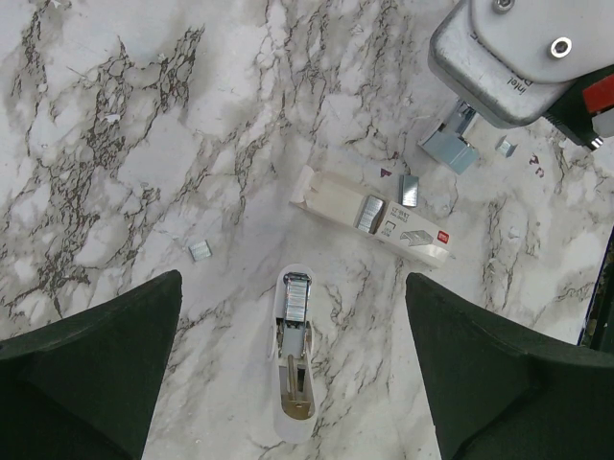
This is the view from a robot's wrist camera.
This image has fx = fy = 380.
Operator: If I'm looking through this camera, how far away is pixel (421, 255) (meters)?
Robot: Around 0.269m.
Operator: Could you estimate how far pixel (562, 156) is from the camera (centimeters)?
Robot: 32.3cm or so.
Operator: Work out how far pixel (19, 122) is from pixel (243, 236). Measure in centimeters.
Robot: Estimated: 16.2cm.
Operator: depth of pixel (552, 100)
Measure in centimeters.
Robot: About 11.0cm.
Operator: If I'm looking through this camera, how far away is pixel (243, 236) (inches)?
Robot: Pixel (243, 236) sits about 10.4in away.
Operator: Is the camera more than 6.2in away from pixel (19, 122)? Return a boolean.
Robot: true
